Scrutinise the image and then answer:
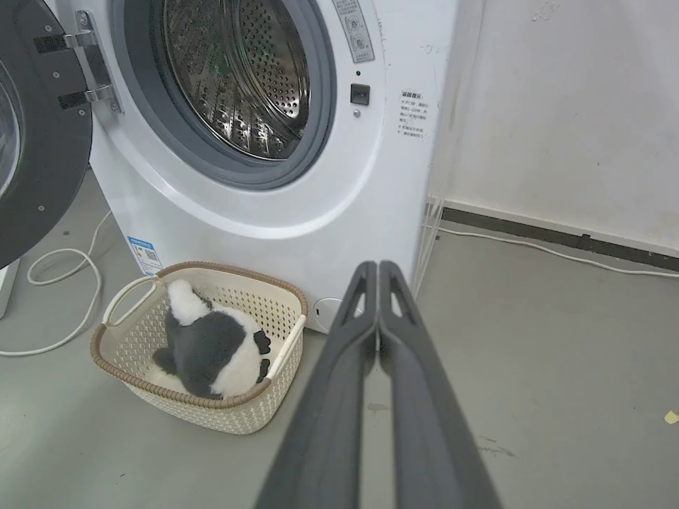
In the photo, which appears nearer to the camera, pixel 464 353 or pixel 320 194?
pixel 320 194

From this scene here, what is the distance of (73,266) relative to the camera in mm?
914

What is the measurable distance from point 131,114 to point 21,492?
59.2 centimetres

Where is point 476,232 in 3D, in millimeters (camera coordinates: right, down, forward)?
(404, -67, 1002)

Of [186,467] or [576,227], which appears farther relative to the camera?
[576,227]

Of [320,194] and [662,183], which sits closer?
[320,194]

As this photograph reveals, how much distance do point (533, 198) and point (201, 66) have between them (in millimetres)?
825

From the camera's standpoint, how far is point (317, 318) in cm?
66.7

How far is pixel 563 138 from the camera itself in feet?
2.56

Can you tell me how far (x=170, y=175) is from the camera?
0.61m

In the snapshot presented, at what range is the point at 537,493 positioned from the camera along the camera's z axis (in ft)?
1.62

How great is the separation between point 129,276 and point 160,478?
1.649 feet

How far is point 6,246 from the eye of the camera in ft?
1.72

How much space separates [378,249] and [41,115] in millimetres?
497

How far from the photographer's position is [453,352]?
688 millimetres

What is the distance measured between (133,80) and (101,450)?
1.873 feet

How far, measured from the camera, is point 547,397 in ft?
1.99

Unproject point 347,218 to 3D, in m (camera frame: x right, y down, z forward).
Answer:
(0.012, -0.052, 0.490)

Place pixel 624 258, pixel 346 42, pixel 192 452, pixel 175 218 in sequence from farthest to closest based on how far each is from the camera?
pixel 624 258 > pixel 175 218 > pixel 192 452 > pixel 346 42

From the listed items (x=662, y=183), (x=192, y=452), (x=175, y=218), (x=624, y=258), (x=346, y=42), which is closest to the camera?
(x=346, y=42)

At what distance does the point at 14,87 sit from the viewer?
45.3 centimetres

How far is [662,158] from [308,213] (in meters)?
0.82

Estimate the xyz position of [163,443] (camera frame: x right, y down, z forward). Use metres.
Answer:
(-0.281, 0.302, 0.574)
